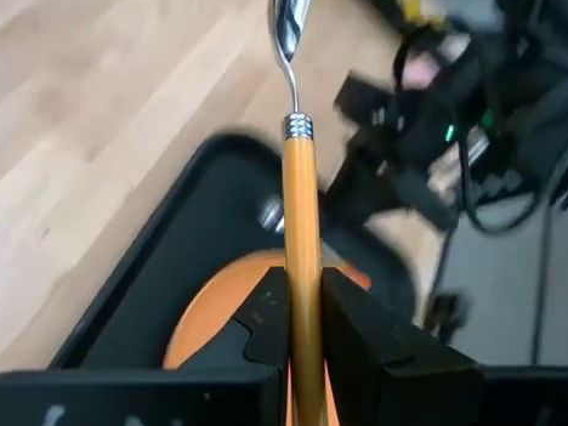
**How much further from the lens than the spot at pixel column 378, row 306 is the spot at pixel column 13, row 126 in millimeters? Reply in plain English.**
The distance from the camera to the spot at pixel column 13, row 126 minus the distance to the spot at pixel column 378, row 306 comes out to 267 millimetres.

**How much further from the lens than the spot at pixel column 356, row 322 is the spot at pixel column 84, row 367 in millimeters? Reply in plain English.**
The distance from the camera to the spot at pixel column 84, row 367 minus the distance to the spot at pixel column 356, row 322 comes out to 253 millimetres.

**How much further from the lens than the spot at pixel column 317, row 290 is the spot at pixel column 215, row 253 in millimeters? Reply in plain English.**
The distance from the camera to the spot at pixel column 215, row 253 minus the distance to the spot at pixel column 317, row 290 comes out to 324 millimetres.

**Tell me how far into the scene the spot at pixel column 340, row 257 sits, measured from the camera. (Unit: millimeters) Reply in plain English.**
The spot at pixel column 340, row 257 sits 510 millimetres from the camera.

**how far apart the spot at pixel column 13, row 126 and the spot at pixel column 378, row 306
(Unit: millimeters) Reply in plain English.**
The segment joining the spot at pixel column 13, row 126 and the spot at pixel column 378, row 306 has a length of 387 millimetres.

